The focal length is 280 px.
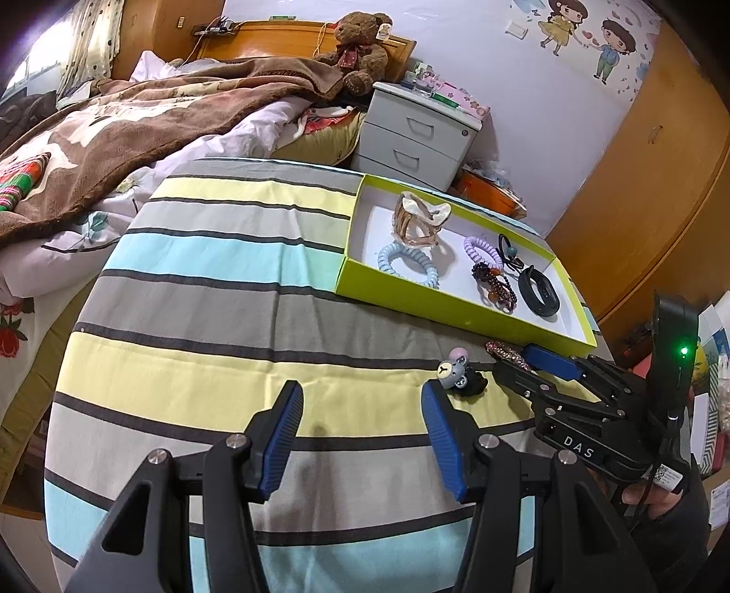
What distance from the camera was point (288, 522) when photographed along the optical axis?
10.6 cm

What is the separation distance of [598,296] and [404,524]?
0.939 m

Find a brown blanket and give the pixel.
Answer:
[137,119]

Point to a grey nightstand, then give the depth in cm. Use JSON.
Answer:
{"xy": [419, 132], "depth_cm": 81.9}

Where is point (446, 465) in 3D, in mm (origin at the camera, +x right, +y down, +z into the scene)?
(28, 49, 79)

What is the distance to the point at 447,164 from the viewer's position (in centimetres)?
86.9

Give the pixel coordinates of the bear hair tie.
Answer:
[458, 372]

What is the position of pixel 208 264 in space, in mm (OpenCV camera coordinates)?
(-112, -36, 183)

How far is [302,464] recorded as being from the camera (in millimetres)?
127

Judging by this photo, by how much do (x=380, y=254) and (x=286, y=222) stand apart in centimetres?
8.8

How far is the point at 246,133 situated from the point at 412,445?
60.0 cm

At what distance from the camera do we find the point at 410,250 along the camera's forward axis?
24.3 cm

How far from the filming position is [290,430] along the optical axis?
98mm

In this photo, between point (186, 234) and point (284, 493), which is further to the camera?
point (186, 234)

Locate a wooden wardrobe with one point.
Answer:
(661, 160)

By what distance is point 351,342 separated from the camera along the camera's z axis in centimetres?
18.0

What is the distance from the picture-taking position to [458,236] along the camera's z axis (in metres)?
0.304

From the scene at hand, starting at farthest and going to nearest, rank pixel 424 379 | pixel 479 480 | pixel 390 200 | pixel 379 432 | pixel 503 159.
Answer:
pixel 503 159, pixel 390 200, pixel 424 379, pixel 379 432, pixel 479 480

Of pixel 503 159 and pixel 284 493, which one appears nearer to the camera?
pixel 284 493

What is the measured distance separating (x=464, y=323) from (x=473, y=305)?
0.023 metres

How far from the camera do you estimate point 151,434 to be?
107 millimetres
